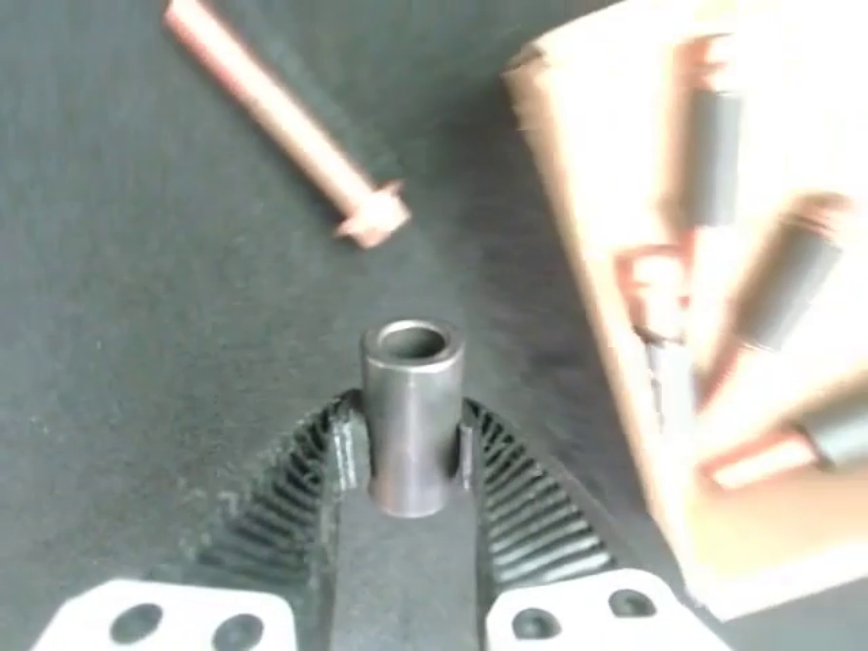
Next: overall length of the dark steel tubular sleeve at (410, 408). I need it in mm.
around 42 mm
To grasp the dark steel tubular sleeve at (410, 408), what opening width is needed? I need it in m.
around 0.019 m
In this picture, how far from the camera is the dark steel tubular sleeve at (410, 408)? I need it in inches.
around 4.7 in
